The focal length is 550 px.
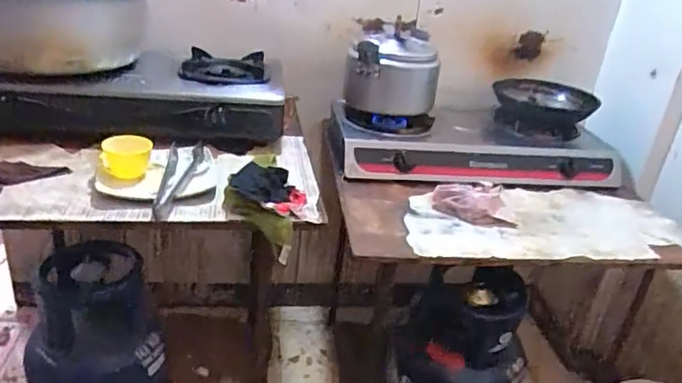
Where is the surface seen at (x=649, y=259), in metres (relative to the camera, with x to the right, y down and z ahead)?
(0.605, 0.133, 1.074)

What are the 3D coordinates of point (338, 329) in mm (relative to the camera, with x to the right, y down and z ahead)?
(-10, 456, 1806)

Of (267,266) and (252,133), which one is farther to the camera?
(267,266)

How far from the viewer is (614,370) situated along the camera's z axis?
1.428 metres

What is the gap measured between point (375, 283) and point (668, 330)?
2.819 ft

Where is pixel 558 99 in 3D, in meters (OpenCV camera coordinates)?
(0.595, -0.250, 1.495)

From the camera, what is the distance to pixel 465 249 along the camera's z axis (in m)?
1.059

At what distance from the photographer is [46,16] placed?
3.298 ft

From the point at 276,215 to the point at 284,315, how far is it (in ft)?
3.224

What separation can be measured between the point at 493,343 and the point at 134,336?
0.789 meters

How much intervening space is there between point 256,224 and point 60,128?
544 mm

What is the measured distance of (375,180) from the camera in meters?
1.256

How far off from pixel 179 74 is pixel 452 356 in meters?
0.888

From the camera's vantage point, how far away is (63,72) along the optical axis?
110.4 centimetres

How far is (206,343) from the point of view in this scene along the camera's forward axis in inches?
66.68

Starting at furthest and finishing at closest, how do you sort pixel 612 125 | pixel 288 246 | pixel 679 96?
pixel 612 125, pixel 679 96, pixel 288 246

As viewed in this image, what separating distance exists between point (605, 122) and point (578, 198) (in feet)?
1.616

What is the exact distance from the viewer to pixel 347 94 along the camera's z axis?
1667 millimetres

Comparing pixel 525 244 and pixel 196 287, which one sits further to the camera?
pixel 196 287

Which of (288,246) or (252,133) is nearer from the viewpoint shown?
(288,246)

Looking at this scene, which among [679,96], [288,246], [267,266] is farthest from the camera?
[267,266]

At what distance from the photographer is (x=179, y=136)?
118.5 cm

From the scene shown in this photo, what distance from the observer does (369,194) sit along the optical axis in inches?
48.67
